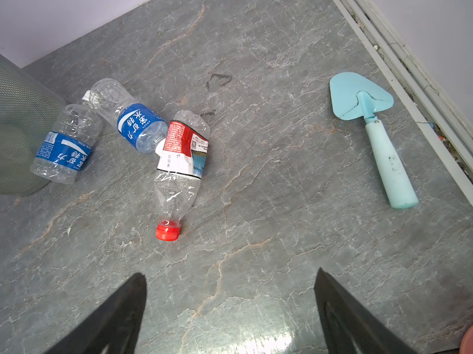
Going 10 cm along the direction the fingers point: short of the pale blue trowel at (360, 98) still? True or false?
True.
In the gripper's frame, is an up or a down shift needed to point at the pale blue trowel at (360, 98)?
Up.
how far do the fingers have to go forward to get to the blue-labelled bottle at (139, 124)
About 9.4 in.
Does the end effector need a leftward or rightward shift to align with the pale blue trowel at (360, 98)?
Right.
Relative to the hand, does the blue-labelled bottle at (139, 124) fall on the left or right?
Left.
